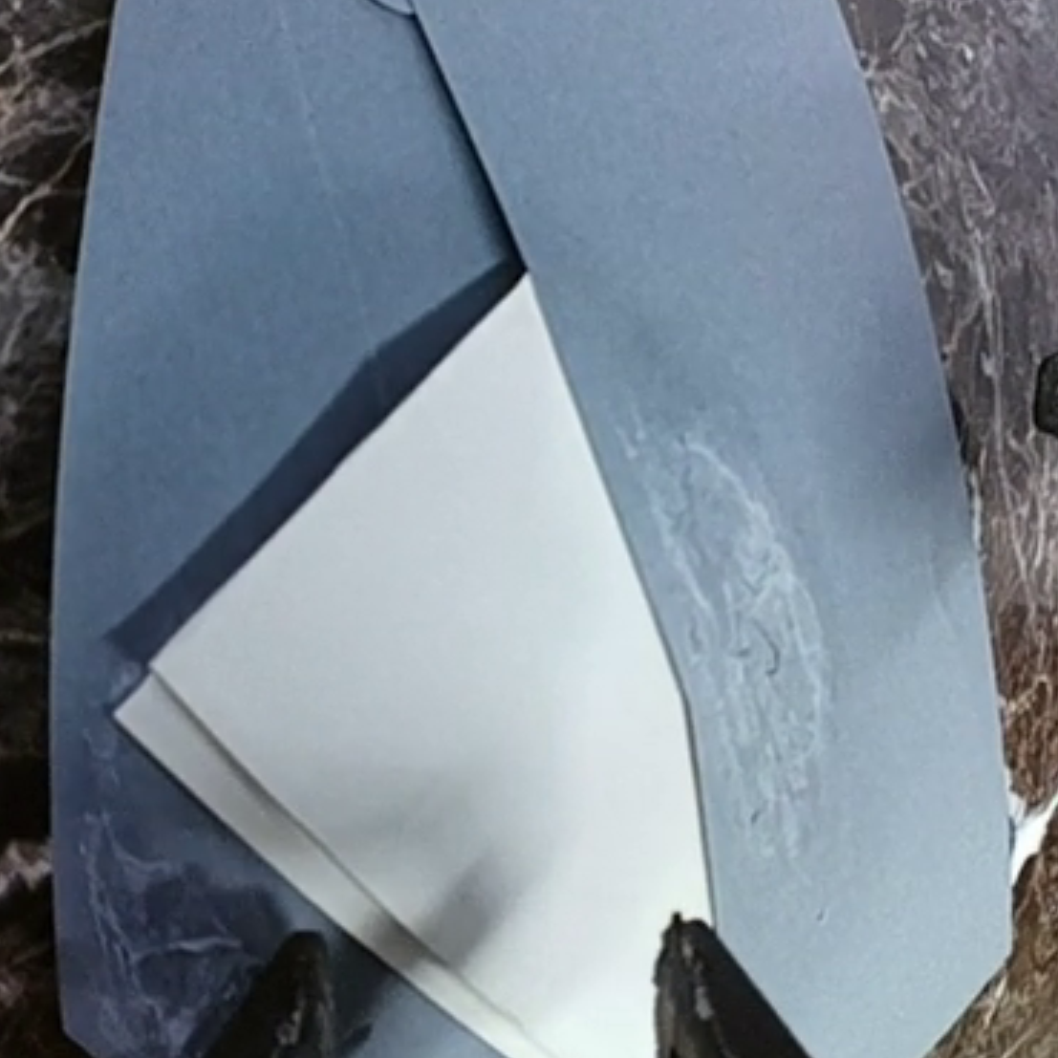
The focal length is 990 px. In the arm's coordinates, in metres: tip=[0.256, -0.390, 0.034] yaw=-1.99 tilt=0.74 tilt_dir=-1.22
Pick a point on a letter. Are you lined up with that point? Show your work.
Letter: pixel (474, 646)
Where the gripper would land, going straight down: (440, 932)
Error right in the image ~ 0.005 m
Error up in the image ~ 0.034 m
Image right, in the arm's axes = (cos(yaw), sin(yaw)) = (cos(-1.99), sin(-1.99)) = (-0.407, -0.913)
Image up, in the arm's axes = (-sin(yaw), cos(yaw)) = (0.913, -0.407)
Move = error right * image right + error up * image up = 0.005 * (-0.407, -0.913) + 0.034 * (0.913, -0.407) = (0.029, -0.018) m
New position = tip + move = (0.256, -0.390) + (0.029, -0.018) = (0.285, -0.408) m
Length of the move = sqrt(0.029**2 + (-0.018)**2) = 0.034 m
Lined up (within 0.02 m)? 0.034 >= 0.02, so no
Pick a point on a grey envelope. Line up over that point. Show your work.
Grey envelope: pixel (675, 159)
Where the gripper would land, going straight down: (440, 932)
Error right in the image ~ 0.039 m
Error up in the image ~ 0.096 m
Image right, in the arm's axes = (cos(yaw), sin(yaw)) = (cos(-1.99), sin(-1.99)) = (-0.407, -0.913)
Image up, in the arm's axes = (-sin(yaw), cos(yaw)) = (0.913, -0.407)
Move = error right * image right + error up * image up = 0.039 * (-0.407, -0.913) + 0.096 * (0.913, -0.407) = (0.072, -0.075) m
New position = tip + move = (0.256, -0.390) + (0.072, -0.075) = (0.328, -0.465) m
Length of the move = sqrt(0.072**2 + (-0.075)**2) = 0.104 m
Already lined up (within 0.02 m)? 0.104 >= 0.02, so no
